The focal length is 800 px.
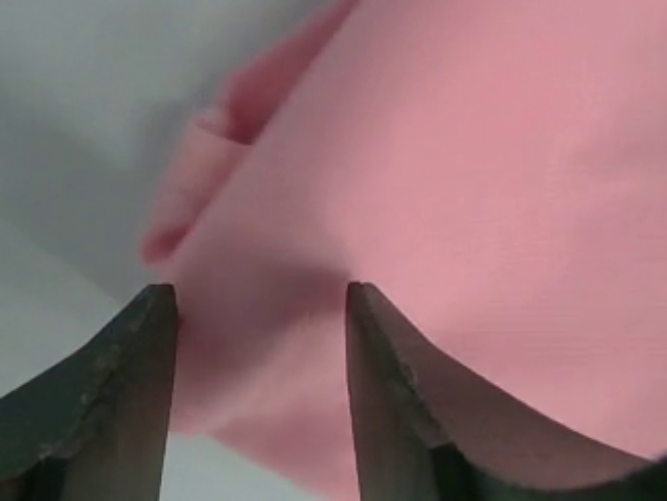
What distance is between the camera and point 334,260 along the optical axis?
5.81 inches

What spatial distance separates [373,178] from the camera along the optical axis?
0.471 feet

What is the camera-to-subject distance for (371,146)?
14.1 centimetres

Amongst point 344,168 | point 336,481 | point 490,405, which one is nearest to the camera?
point 490,405

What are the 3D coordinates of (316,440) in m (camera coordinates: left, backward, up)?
(0.004, -0.168, -0.039)

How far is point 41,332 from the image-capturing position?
182 millimetres

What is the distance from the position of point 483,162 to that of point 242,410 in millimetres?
67

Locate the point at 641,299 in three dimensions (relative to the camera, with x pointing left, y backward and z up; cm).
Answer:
(-6.4, -17.3, -1.0)

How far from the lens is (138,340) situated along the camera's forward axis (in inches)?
4.35

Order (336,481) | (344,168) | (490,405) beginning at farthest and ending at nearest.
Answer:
1. (336,481)
2. (344,168)
3. (490,405)

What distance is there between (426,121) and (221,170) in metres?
0.038

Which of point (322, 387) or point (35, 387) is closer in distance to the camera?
point (35, 387)

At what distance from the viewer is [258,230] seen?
144 mm

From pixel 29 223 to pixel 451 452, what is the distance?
0.127m

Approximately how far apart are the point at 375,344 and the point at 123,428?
1.46 inches

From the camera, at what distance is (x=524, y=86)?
14.7 cm

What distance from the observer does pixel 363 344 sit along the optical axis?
12.1 cm

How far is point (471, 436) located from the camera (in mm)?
81

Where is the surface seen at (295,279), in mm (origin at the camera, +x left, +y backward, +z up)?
(7, -147, -5)

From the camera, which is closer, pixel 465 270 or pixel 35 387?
pixel 35 387

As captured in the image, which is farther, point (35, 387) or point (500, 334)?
point (500, 334)

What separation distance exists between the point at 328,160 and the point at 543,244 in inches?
1.98

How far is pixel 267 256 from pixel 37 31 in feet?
0.216
